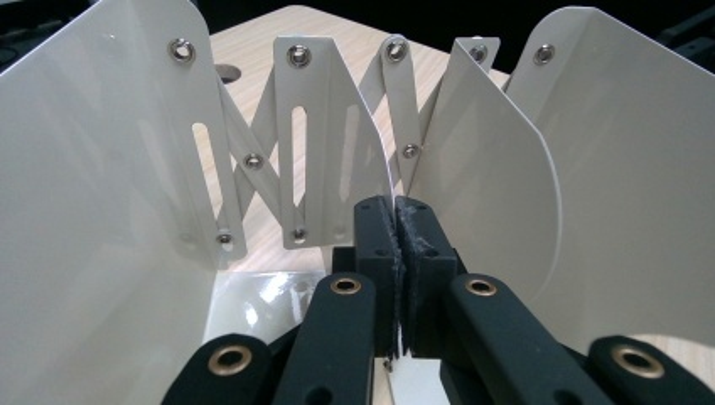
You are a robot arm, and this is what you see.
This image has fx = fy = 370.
<question>The surface at (58,382) or the surface at (110,380), farther from camera?</question>
<answer>The surface at (110,380)</answer>
<question>Not the pixel distance, the real one: how far is the surface at (612,91) from the surface at (5,230)? No need to be exact.</question>
<answer>22 centimetres</answer>
<question>Estimate the distance between the camera and the surface at (591,242). No need to be exact.</question>
<answer>18 centimetres</answer>
